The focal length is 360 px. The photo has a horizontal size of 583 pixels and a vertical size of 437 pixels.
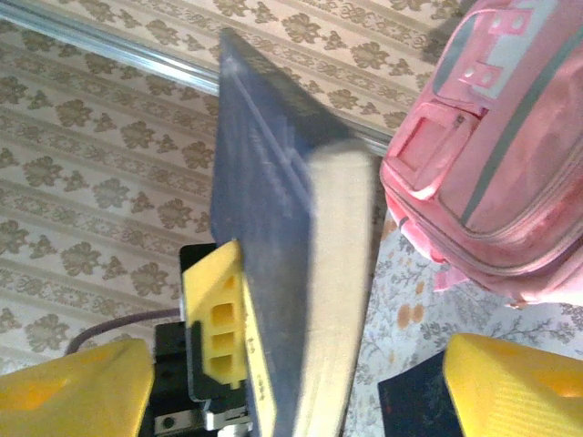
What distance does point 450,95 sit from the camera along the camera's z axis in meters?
0.460

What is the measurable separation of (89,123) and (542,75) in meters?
0.795

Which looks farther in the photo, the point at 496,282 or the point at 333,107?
the point at 333,107

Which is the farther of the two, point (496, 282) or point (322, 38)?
point (322, 38)

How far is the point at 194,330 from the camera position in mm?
149

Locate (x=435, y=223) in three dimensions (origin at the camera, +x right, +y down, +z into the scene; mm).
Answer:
(156, 6, 391)

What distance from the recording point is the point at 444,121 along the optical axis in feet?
1.494

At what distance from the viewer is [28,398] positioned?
0.071 meters

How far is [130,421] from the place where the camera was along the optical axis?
0.083 metres

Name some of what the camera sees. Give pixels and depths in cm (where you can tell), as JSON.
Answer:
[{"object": "bag", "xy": [511, 173], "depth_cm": 28.6}, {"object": "book", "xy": [273, 209]}]

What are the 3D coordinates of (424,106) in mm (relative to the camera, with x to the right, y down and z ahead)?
(189, -163, 516)

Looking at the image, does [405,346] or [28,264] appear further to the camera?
[28,264]

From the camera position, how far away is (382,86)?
722 mm

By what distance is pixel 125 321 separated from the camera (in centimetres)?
25.8

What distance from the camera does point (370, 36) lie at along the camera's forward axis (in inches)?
24.29

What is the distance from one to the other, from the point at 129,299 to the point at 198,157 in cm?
32.6

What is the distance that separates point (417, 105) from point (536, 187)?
0.319 meters

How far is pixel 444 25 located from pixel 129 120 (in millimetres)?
642
